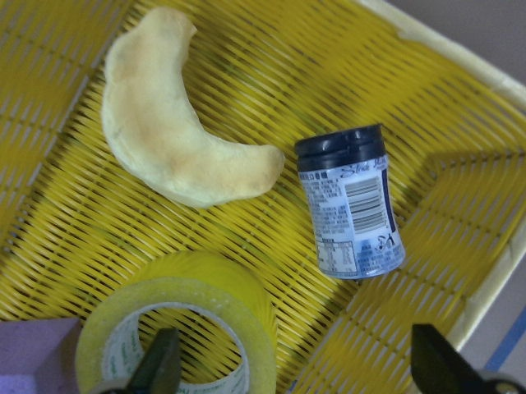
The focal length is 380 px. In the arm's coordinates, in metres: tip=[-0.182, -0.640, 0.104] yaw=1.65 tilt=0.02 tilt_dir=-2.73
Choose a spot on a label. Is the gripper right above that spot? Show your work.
Label: at (358, 242)
Where the gripper would land: (285, 274)
Offset right in the picture ≈ 0.038 m
Offset up in the picture ≈ 0.031 m
Picture right, in the arm's axes = (cos(yaw), sin(yaw)) = (cos(1.65), sin(1.65)) = (-0.079, 0.997)
Picture up, in the arm's axes = (-sin(yaw), cos(yaw)) = (-0.997, -0.079)
Move = offset right × picture right + offset up × picture up = 0.038 × (-0.079, 0.997) + 0.031 × (-0.997, -0.079) = (-0.034, 0.035) m
Goal = tip + move = (-0.182, -0.640) + (-0.034, 0.035) = (-0.216, -0.605) m
Distance to move = √((-0.034)² + 0.035²) = 0.049 m
Lined up (within 0.02 m)? 0.049 ≥ 0.02, so no
